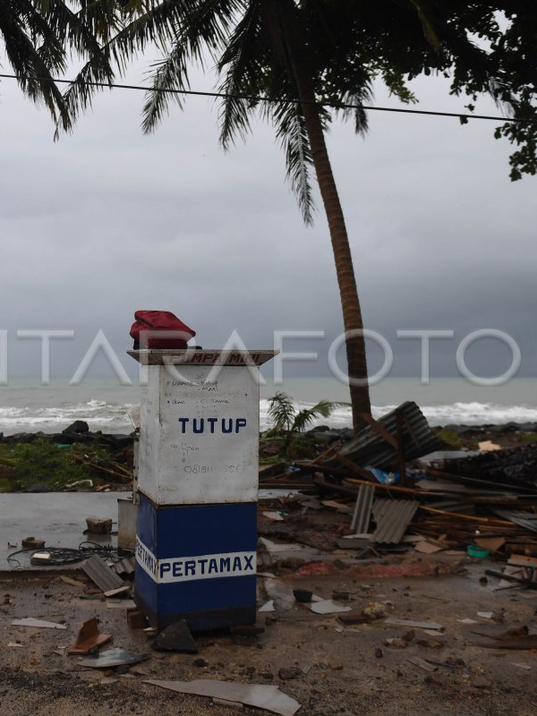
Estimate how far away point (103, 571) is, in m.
4.914
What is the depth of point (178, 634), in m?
3.662
